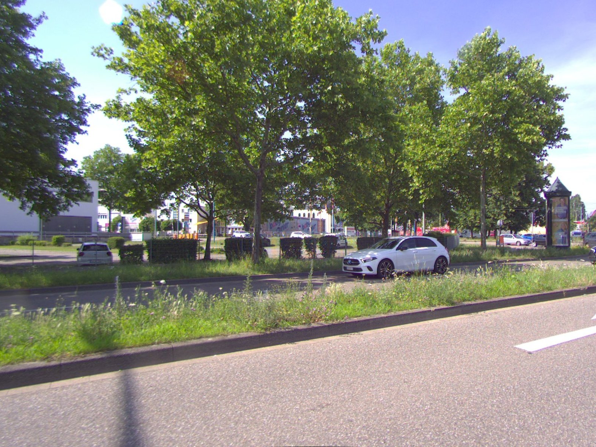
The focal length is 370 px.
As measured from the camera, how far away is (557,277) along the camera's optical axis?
836 centimetres

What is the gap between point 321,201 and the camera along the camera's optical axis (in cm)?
3092

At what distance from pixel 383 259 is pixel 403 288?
6185 mm

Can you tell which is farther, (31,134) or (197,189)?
(197,189)

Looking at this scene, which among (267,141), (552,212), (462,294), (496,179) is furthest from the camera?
(552,212)

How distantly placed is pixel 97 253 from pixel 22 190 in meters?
5.89

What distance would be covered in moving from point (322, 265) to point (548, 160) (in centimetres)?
8279

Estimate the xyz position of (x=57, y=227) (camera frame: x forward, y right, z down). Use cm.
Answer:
(6504, -4106, 63)

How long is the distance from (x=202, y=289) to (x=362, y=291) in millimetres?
4974

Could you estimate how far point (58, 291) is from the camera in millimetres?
9974

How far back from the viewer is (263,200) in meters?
27.7

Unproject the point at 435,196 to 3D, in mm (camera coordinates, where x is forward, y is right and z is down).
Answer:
(27816, 10619, -1996)

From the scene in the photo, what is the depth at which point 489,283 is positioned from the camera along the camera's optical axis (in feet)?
23.8

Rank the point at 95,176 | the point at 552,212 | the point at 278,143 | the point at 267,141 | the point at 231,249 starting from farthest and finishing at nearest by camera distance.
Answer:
the point at 95,176 > the point at 552,212 > the point at 231,249 > the point at 278,143 > the point at 267,141

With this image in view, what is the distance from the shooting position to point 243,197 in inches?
912

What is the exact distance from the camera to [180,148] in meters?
13.7

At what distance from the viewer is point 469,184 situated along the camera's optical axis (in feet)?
93.6

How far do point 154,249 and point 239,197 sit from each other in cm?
753

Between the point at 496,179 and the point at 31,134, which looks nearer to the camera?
the point at 31,134

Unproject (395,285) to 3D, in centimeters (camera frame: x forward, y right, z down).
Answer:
(670, 182, 111)

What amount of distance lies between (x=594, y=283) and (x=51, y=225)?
243ft

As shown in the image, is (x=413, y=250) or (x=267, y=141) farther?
(x=267, y=141)

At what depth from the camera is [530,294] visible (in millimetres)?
7211
